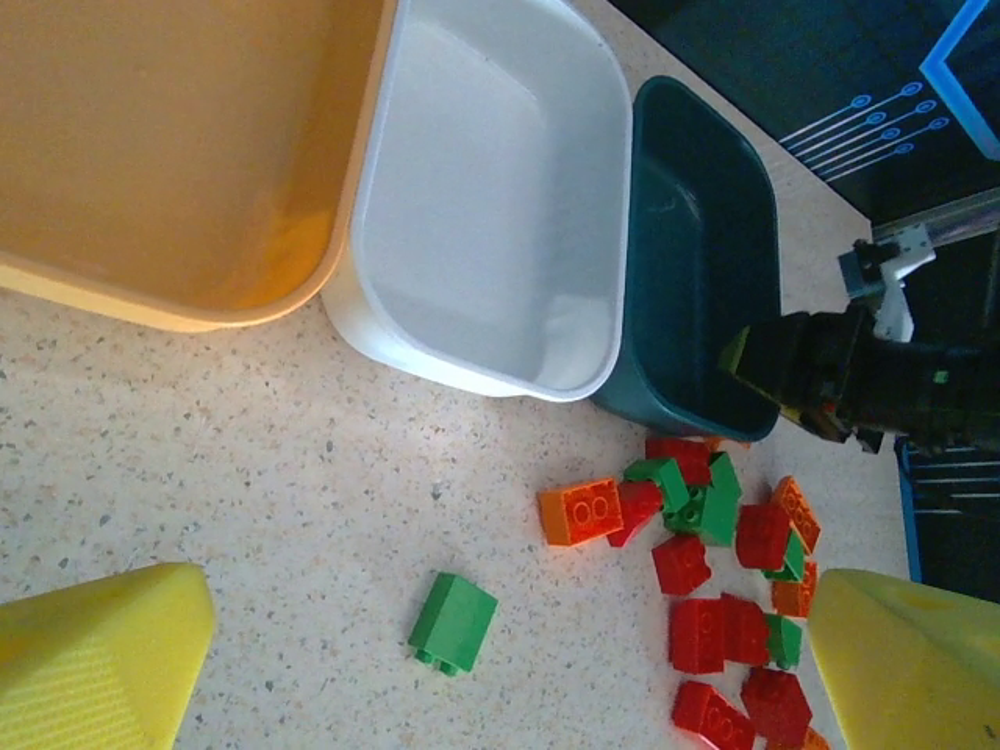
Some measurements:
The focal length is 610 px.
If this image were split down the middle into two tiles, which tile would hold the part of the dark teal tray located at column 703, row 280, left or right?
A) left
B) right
B) right
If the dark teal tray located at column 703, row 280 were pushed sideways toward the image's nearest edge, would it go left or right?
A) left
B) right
B) right
